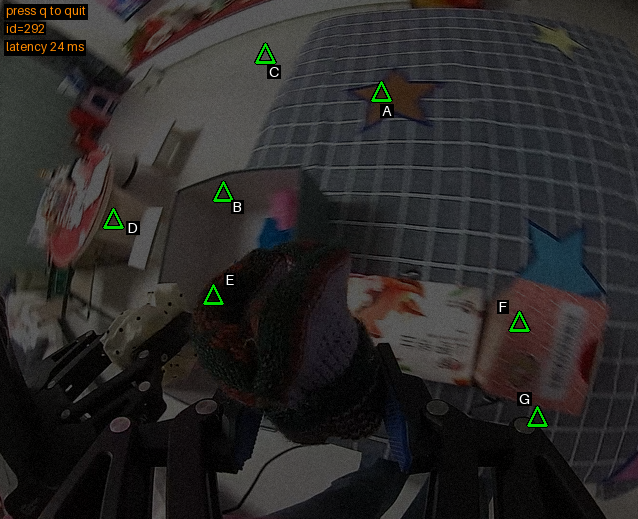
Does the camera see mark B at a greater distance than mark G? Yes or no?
yes
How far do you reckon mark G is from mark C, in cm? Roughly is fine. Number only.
205
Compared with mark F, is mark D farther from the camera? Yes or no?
yes
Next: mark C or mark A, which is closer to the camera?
mark A
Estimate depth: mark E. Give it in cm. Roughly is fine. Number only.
8
